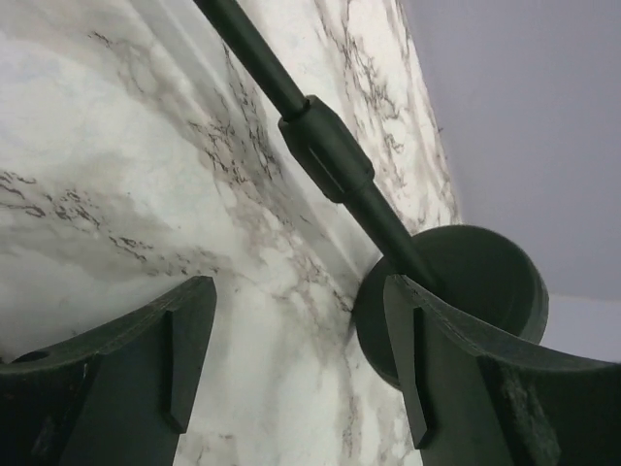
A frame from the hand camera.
the black metal tripod rod @ (225, 15) offset left or right of the fingertips:
left 0.022 m
fingertip approach distance the black metal tripod rod @ (225, 15):
0.053 m
